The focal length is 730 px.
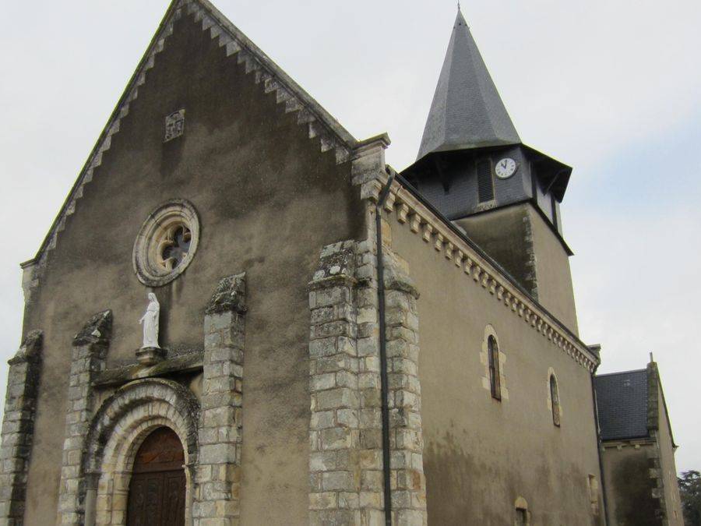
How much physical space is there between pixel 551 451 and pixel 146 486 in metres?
9.24

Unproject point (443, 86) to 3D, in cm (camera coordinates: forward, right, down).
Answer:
(2521, 320, -606)

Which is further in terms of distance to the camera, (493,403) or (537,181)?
(537,181)

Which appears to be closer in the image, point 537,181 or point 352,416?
point 352,416

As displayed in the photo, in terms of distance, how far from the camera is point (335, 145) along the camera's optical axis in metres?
11.0

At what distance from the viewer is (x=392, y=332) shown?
32.8ft

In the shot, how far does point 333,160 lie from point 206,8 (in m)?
4.85

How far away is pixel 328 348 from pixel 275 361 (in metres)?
1.06

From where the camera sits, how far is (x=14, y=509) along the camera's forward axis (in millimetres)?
12778

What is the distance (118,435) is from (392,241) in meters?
5.53

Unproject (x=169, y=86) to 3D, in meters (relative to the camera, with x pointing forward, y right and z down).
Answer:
(13.97, -3.49, -3.39)

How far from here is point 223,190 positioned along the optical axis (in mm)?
12248

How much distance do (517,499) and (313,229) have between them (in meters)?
6.90

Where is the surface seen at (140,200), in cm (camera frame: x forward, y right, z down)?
(1362, -395, -117)

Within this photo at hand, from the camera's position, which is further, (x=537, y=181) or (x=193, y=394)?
(x=537, y=181)

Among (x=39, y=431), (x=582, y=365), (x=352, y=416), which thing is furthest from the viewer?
(x=582, y=365)

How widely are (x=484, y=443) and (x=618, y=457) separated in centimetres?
1020

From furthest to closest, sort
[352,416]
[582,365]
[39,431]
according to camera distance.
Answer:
[582,365] → [39,431] → [352,416]

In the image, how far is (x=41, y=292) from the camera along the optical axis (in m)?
14.6

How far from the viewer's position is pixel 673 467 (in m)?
24.5

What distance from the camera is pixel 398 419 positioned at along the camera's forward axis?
954 centimetres

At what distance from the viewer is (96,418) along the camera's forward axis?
12109mm

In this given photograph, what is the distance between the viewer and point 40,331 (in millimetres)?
14196
